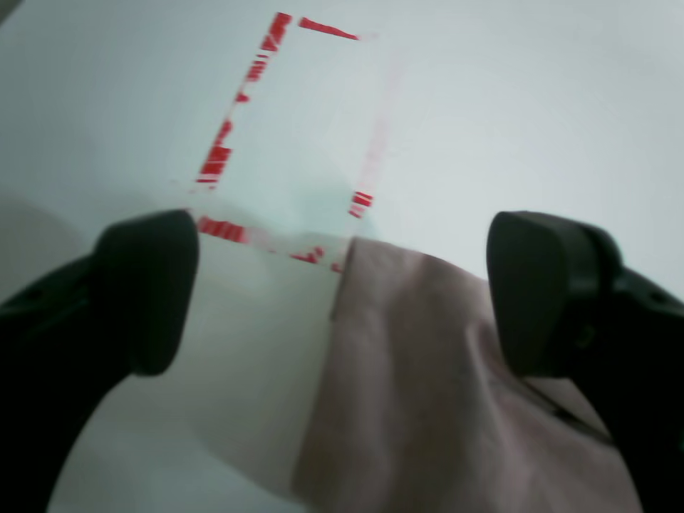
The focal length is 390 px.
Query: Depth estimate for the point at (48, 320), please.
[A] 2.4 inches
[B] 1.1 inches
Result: A
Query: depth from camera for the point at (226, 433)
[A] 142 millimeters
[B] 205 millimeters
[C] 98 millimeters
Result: A
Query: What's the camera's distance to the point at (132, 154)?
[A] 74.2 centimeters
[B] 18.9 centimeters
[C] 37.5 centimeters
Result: B
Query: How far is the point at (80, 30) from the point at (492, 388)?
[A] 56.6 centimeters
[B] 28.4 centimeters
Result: B
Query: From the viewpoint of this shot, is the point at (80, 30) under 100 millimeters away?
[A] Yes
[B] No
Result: B
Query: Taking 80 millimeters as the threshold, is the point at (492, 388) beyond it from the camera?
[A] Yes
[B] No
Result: A
